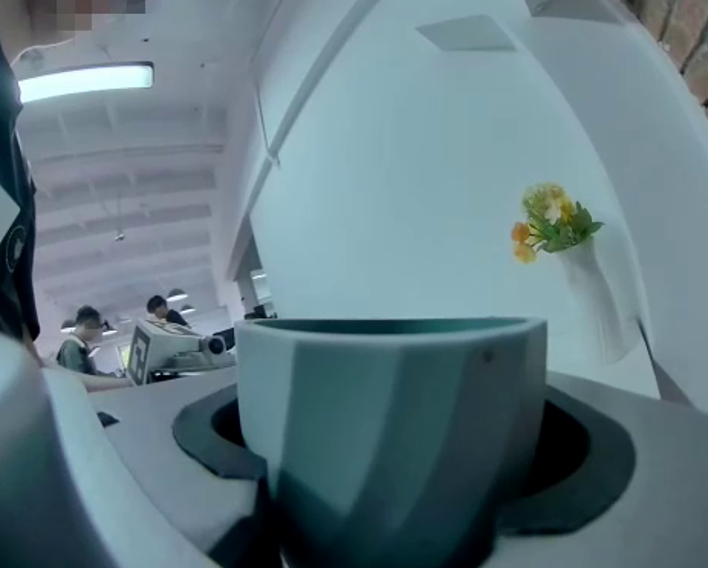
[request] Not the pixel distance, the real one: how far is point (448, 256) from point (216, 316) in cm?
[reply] approximately 547.1cm
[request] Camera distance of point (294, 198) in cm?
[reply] approximately 132.5cm
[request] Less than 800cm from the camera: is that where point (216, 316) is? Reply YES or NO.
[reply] YES
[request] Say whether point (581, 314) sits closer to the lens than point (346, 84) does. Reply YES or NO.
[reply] YES
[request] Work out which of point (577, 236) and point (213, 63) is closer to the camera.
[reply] point (577, 236)
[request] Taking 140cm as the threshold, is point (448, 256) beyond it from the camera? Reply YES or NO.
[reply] NO
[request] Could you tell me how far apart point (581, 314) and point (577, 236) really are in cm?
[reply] approximately 13.8cm
